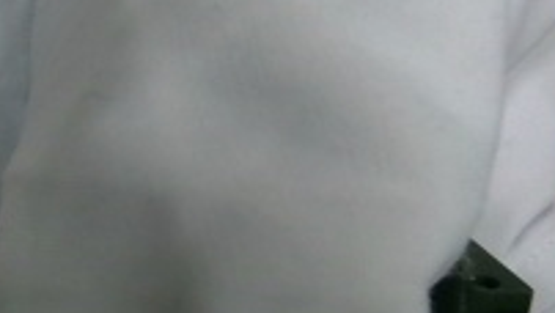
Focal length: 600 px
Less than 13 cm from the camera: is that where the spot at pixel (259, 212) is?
yes
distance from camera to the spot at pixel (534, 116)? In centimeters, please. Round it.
12
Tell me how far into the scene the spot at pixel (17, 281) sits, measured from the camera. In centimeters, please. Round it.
7
